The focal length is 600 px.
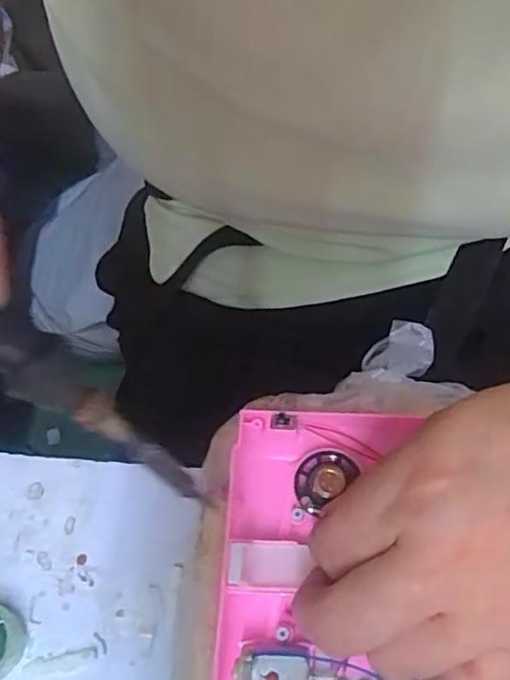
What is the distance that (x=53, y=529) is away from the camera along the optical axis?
28.1cm

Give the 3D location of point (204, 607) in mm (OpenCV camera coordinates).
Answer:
(-19, 101, 220)

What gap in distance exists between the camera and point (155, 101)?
0.236 m

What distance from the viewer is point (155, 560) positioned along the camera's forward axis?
10.64 inches

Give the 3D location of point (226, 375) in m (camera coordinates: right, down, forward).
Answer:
(-0.019, 0.026, 0.424)

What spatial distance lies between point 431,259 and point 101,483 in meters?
0.216

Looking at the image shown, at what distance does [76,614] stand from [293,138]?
221 millimetres

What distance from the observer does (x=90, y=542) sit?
0.906 feet

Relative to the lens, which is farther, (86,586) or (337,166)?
(86,586)

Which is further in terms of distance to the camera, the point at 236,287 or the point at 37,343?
the point at 236,287

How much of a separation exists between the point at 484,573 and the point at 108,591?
0.175 m

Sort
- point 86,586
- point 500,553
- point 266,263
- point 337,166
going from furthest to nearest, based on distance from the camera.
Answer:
point 266,263
point 86,586
point 337,166
point 500,553

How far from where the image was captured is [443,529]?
0.160 m

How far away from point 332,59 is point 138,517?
0.208 meters

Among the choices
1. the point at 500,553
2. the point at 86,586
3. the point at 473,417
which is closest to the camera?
the point at 500,553

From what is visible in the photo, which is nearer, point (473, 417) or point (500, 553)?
point (500, 553)

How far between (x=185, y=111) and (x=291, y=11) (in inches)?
2.22

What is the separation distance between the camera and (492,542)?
158 millimetres

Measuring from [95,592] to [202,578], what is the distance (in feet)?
0.226

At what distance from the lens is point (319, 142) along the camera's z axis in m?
0.226

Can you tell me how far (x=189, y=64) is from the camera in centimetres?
21.9

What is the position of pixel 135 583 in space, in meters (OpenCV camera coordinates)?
(-0.053, 0.110, 0.267)

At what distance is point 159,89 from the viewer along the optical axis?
23.1 centimetres
